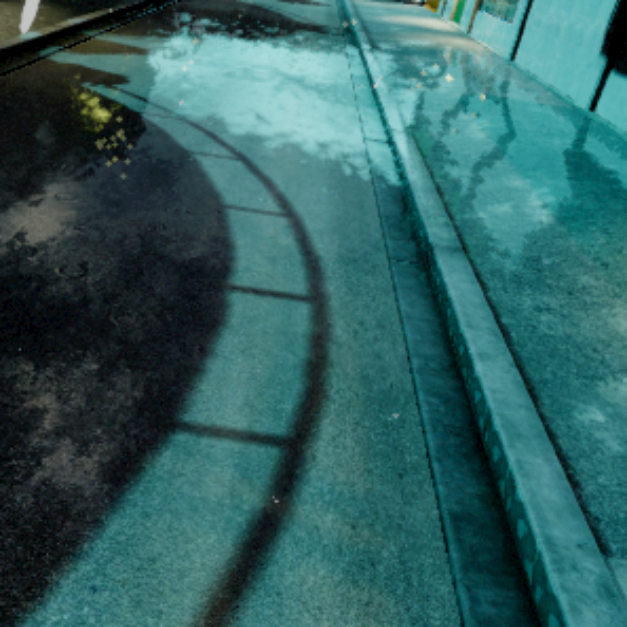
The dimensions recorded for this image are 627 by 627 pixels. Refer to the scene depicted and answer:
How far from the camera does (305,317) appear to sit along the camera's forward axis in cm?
596

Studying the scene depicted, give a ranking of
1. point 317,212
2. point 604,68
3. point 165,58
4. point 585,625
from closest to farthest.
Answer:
point 585,625
point 317,212
point 165,58
point 604,68

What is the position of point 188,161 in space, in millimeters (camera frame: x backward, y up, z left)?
(-9214, 2100, 1755)

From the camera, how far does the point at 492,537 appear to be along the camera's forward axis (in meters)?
3.97

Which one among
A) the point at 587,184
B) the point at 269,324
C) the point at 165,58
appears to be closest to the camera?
the point at 269,324

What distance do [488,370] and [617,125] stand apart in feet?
42.5

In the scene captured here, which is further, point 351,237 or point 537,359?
point 351,237

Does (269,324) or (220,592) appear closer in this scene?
(220,592)

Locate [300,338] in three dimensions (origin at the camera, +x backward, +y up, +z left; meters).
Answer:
(-5.63, -0.21, 0.13)

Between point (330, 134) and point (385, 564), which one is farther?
point (330, 134)

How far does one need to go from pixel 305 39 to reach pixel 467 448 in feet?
67.4

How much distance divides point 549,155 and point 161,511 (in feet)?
36.2

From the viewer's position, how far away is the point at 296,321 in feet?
19.2

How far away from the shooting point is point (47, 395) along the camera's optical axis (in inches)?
171

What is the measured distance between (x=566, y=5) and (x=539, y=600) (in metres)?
20.6

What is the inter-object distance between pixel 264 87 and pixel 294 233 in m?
7.97

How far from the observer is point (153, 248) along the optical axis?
6.62 meters

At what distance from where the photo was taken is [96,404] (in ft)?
14.4

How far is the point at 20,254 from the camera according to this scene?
599cm

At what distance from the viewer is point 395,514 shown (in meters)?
4.07

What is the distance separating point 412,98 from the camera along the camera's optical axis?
17313mm

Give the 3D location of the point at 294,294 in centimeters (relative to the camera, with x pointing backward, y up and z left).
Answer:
(-632, 18, 21)

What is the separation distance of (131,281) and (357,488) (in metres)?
2.92
